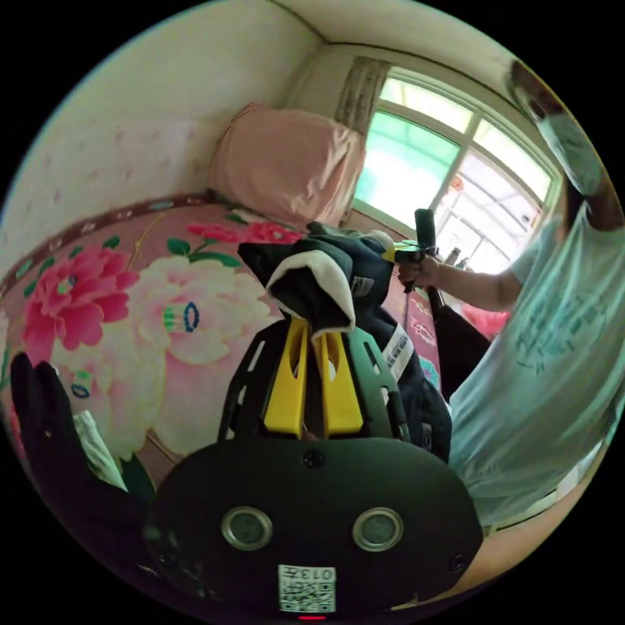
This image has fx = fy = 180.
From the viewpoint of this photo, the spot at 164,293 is 15.5 in away.
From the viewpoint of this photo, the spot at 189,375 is 11.5 in away.
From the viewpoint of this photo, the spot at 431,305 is 39.9 in away.
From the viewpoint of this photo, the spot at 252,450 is 1.9 in away.
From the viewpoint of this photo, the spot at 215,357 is 13.5 in away.
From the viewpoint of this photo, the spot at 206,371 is 12.3 in away.
